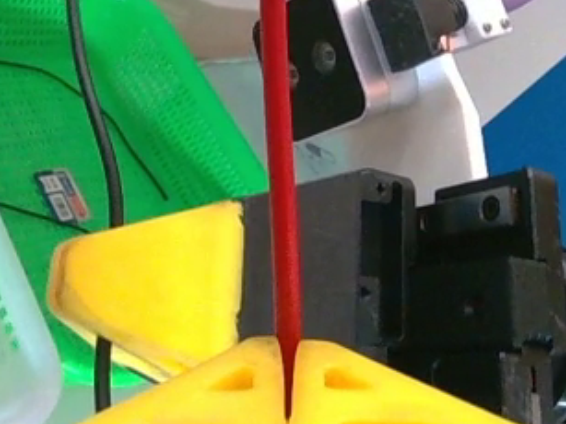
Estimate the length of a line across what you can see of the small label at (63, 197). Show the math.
True span ≈ 5.1 cm
Edges: (50, 171), (76, 222)
Span in pixels = √((76 - 50)² + (222 - 171)²) = 57 px
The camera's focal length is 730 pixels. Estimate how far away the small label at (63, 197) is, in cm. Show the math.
Depth = focal length · true span / span in pixels = 730 · 5.1 / 57 = 65.3 cm
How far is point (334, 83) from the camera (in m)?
0.207
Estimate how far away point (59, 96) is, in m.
0.691
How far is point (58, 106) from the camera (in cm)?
68.4
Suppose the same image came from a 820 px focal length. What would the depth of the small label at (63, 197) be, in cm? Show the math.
Depth = focal length · true span / span in pixels = 820 · 5.1 / 57 = 73.4 cm
